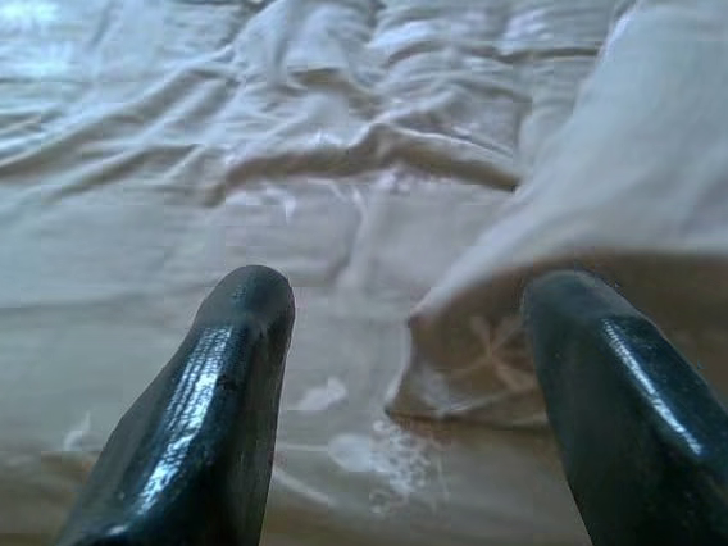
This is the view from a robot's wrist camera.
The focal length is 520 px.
1. What's the camera's distance to the surface at <122, 240>? (Unit: cm) Write numbers in words.
Thirty-nine centimetres
2. What's the camera's distance to the surface at <71, 351>? (Unit: cm) Write numbers in words.
Thirty-five centimetres
3. What's the camera's distance to the surface at <567, 168>? (Unit: cm) Write numbers in words.
Thirty-one centimetres
